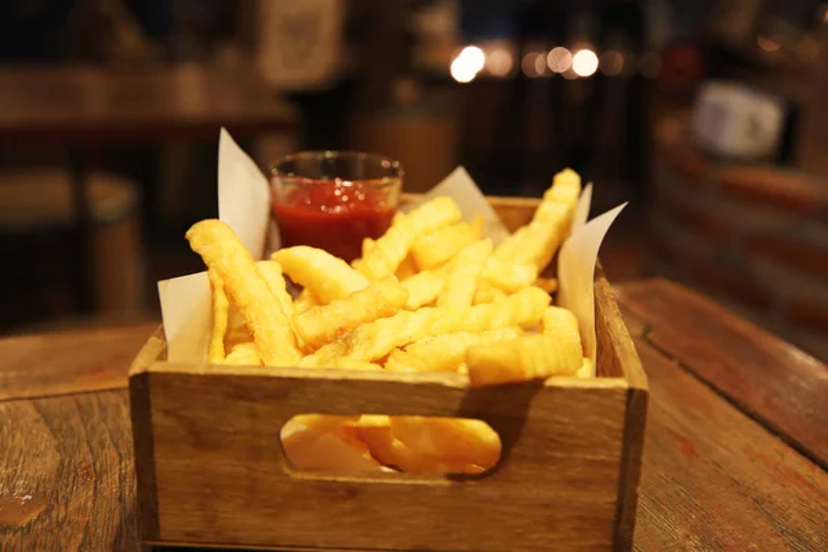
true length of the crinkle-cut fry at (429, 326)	8 cm
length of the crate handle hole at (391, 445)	7 cm
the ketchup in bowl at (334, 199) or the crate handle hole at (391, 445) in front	the crate handle hole
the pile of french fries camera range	39 cm
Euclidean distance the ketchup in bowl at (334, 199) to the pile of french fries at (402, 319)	14 cm
